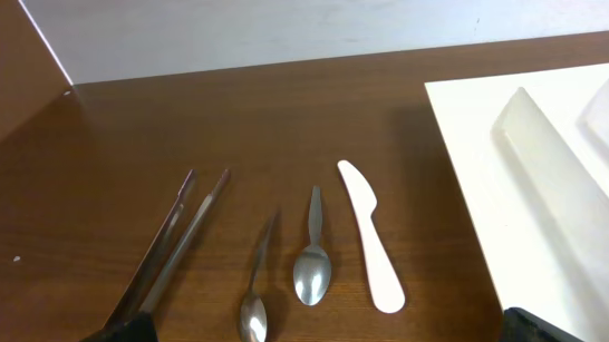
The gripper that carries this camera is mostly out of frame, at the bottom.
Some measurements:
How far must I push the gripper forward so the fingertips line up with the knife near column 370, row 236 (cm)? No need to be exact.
19 centimetres

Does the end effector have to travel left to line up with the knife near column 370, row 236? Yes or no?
no

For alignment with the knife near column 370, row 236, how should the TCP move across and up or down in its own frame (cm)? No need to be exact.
right 3 centimetres, down 9 centimetres

